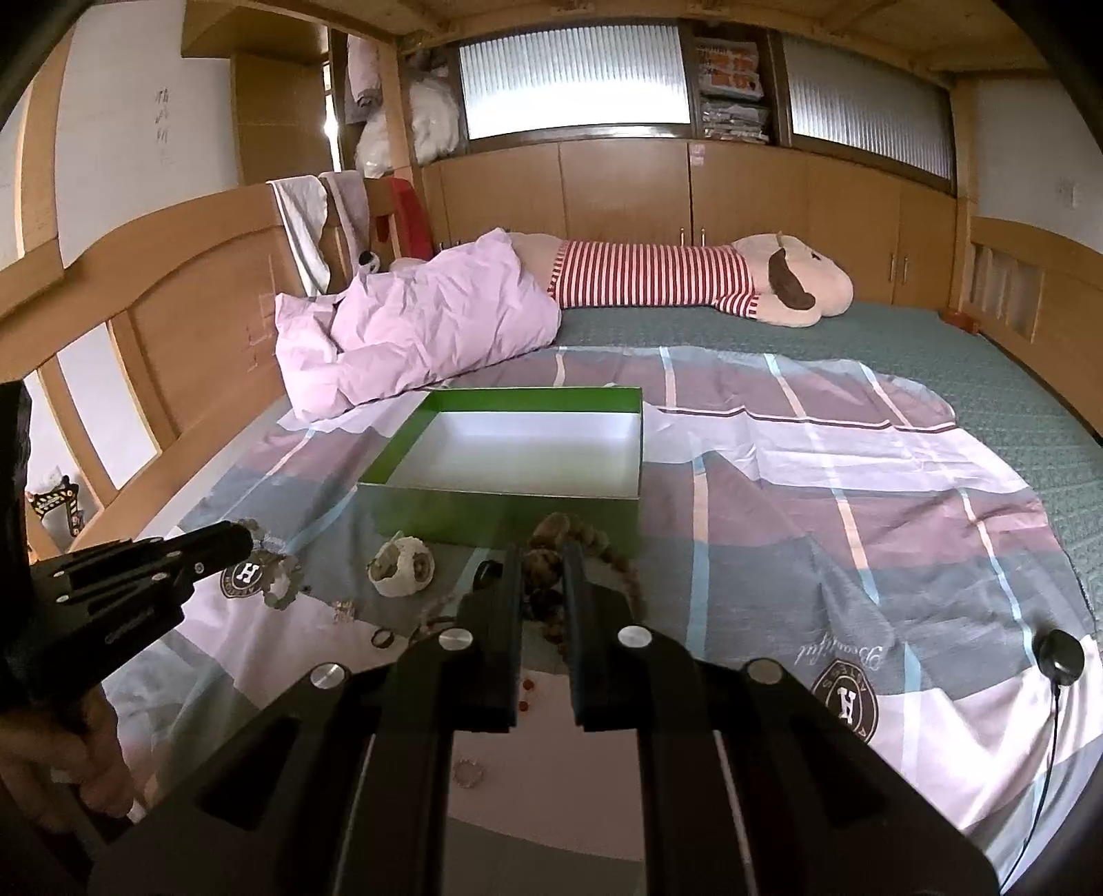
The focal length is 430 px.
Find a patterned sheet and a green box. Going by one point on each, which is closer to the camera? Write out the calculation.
Patterned sheet: pixel (825, 524), depth: about 36.3 cm
Green box: pixel (476, 464), depth: about 51.7 cm
Comparison: 36.3 < 51.7
Closer to the camera: patterned sheet
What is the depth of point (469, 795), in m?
0.207
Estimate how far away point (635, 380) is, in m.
0.663
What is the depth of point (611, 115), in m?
0.987
